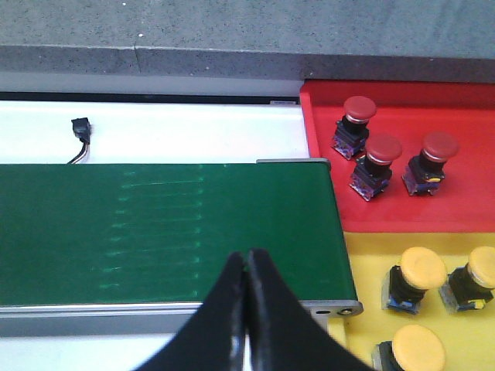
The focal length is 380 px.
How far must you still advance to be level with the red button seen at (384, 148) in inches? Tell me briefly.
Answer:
Around 11.5 inches forward.
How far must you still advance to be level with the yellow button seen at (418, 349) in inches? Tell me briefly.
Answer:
Around 4.7 inches forward.
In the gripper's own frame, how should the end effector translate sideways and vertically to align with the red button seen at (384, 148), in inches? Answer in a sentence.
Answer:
The gripper should go 5.6 inches right and 1.7 inches down.
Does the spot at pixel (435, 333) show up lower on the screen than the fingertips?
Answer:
Yes.
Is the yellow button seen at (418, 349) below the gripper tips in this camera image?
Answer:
Yes.
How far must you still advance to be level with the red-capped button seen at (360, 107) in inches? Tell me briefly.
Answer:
Around 13.6 inches forward.
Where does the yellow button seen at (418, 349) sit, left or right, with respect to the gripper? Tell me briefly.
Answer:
Right, no doubt.
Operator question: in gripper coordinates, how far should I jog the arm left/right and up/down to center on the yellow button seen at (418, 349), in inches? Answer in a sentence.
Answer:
Go 4.8 inches right and 5.6 inches down.
